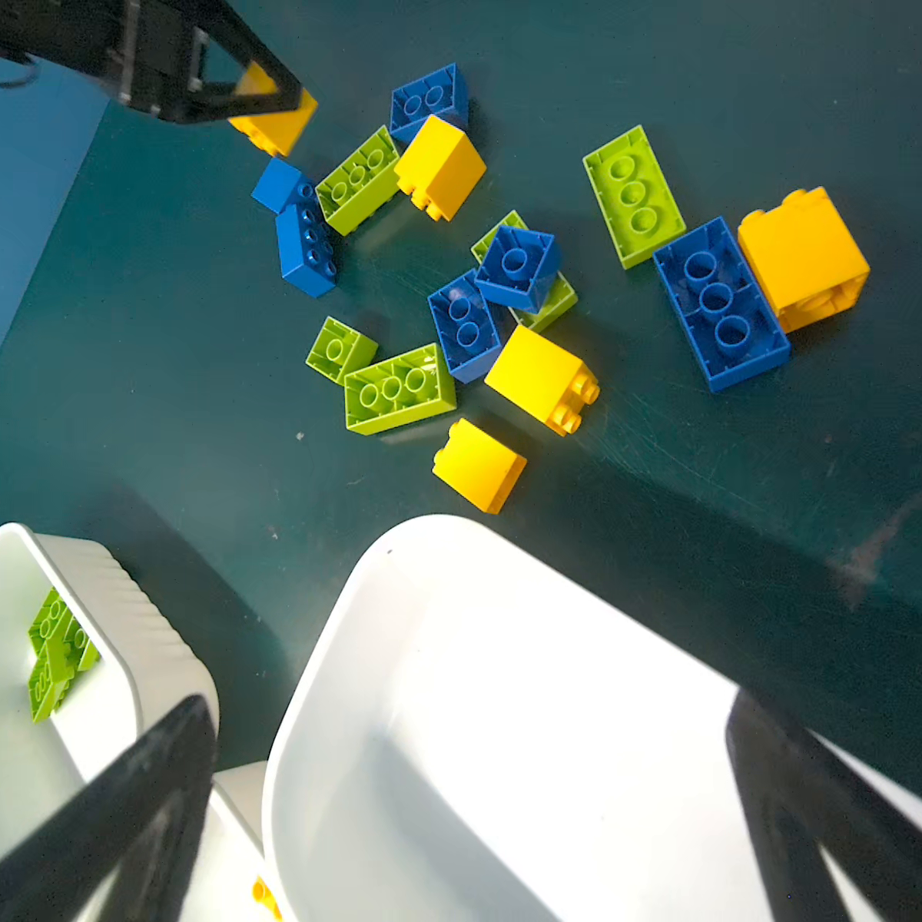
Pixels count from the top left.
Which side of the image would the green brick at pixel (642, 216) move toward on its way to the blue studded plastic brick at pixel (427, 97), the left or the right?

Left.

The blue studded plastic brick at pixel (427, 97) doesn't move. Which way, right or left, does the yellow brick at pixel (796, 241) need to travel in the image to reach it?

Left.

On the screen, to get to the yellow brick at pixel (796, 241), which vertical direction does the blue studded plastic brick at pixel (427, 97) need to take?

Down.

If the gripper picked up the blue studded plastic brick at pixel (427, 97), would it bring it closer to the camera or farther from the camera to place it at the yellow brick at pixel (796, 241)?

Closer.

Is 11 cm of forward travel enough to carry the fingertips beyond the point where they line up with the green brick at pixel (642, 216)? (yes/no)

No.

